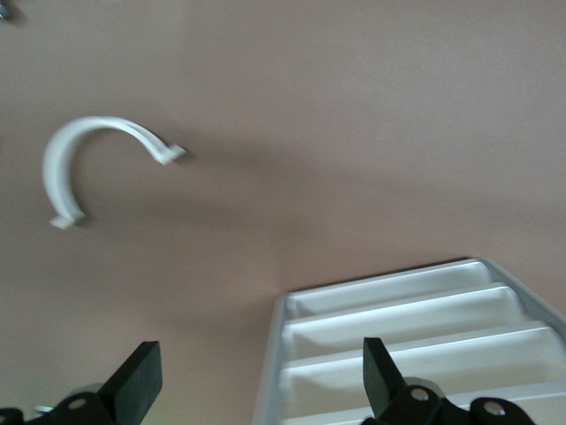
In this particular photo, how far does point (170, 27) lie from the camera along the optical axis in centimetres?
38.8

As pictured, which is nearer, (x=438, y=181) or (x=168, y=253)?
(x=438, y=181)

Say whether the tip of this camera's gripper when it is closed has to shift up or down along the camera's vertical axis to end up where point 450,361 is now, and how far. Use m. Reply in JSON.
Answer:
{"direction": "down", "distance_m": 0.074}

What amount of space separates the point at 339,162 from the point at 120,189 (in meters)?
0.29

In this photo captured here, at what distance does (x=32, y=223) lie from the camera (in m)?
0.47

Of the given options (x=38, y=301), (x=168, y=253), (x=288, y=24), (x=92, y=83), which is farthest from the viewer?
(x=38, y=301)

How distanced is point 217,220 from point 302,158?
0.456 feet

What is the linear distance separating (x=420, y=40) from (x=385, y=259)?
0.27m

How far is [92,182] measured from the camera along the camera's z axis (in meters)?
0.45

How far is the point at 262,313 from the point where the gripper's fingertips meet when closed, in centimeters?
34.2

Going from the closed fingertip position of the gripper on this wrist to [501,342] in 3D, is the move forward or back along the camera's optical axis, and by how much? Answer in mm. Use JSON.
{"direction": "forward", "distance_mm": 146}

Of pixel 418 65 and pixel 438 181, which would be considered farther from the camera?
pixel 438 181

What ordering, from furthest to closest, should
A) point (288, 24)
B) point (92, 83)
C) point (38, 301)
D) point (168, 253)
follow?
point (38, 301) > point (168, 253) > point (92, 83) > point (288, 24)

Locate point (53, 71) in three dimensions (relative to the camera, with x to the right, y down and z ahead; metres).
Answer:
(-0.280, -0.175, 0.409)

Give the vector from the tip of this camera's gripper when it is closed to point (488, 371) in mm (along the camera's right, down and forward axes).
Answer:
(201, 83, 155)

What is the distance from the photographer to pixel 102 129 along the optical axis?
1.407 feet

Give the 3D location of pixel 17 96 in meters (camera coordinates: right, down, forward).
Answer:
(-0.332, -0.149, 0.421)

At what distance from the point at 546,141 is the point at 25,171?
0.66 m

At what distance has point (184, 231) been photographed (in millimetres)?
464

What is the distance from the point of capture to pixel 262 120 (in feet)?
1.36

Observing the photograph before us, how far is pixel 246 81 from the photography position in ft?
1.32

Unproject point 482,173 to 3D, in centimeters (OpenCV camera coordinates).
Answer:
(24.2, -5.2, 42.0)

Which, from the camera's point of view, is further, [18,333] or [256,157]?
[18,333]

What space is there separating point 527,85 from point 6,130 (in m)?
0.64

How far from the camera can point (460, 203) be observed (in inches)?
17.01

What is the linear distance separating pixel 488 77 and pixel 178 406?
0.65 m

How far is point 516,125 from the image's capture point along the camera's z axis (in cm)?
40.1
